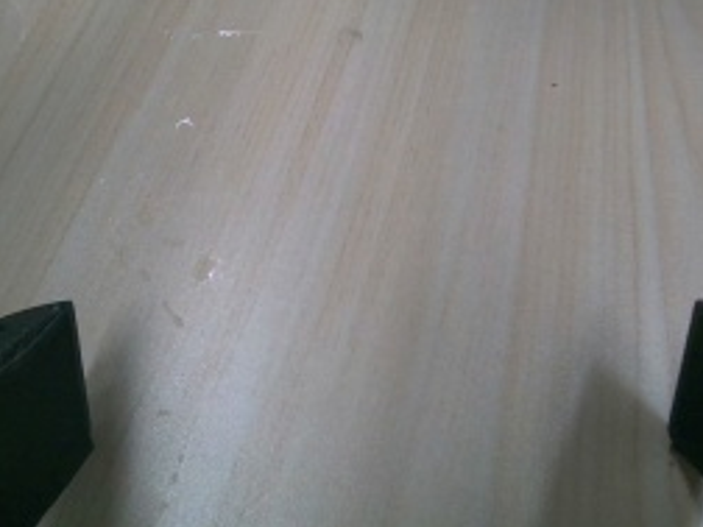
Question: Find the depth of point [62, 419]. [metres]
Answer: 0.076

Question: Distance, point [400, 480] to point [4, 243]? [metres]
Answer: 0.082

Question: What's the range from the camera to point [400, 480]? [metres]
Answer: 0.092

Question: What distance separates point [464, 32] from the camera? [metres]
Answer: 0.141

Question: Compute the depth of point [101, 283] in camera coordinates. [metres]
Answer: 0.105

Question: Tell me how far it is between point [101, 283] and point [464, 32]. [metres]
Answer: 0.096

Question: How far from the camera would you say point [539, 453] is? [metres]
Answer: 0.096

